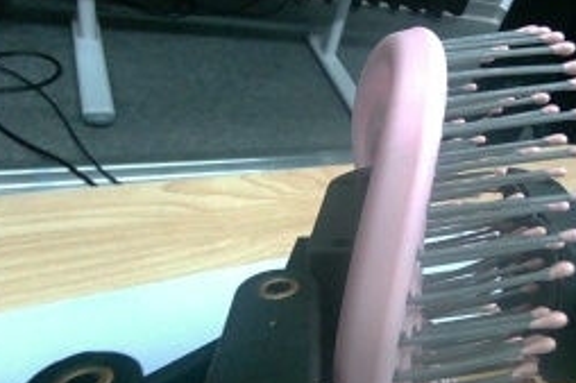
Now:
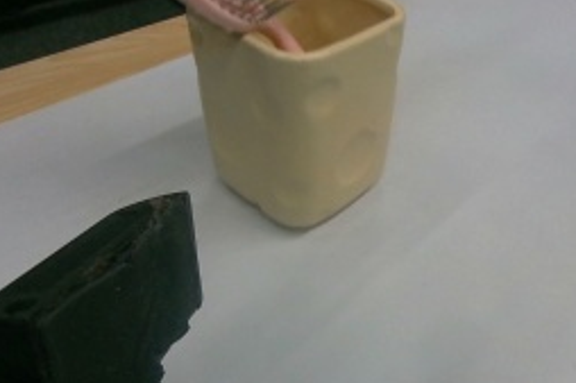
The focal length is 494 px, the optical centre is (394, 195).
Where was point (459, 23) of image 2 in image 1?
out of view
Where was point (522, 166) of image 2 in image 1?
out of view
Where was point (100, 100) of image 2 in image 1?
[190, 298]
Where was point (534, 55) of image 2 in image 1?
out of view
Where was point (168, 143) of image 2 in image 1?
out of view
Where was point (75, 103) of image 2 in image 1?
[160, 292]
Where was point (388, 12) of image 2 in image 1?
out of view
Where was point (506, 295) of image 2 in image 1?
out of view
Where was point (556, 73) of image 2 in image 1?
out of view
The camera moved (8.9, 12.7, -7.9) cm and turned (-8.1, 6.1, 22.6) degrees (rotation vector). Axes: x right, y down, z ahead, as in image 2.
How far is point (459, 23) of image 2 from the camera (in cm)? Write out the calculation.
Match in image 1: out of view, so can't triangulate
Depth ≈ 48.5 cm
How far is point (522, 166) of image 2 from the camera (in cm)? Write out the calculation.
Match in image 1: out of view, so can't triangulate
Depth ≈ 33.9 cm
